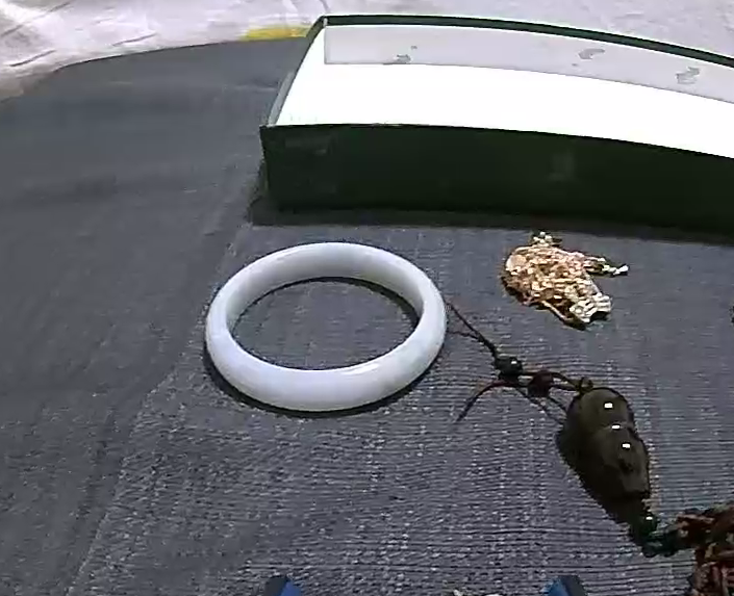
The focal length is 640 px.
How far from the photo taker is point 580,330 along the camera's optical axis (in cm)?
18.8

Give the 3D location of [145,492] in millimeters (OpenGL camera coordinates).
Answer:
(-53, -44, -141)

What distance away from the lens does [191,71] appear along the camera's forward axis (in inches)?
17.35

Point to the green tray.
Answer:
(583, 175)

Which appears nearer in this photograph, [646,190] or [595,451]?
[595,451]

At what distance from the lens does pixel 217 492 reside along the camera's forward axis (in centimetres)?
14.1

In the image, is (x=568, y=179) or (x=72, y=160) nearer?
(x=568, y=179)

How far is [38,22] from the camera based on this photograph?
59.7cm

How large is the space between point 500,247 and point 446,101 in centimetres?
15.3

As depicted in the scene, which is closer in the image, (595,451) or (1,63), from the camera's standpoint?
(595,451)

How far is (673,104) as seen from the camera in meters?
0.375

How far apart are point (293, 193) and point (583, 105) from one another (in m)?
0.204

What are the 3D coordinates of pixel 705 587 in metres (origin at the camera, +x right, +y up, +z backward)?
(0.072, -0.059, -0.112)

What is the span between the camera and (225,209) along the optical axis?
0.811 ft

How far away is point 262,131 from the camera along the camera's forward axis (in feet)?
0.742

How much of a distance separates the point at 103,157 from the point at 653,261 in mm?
253

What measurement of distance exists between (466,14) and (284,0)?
0.170 m

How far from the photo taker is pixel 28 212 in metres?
0.260
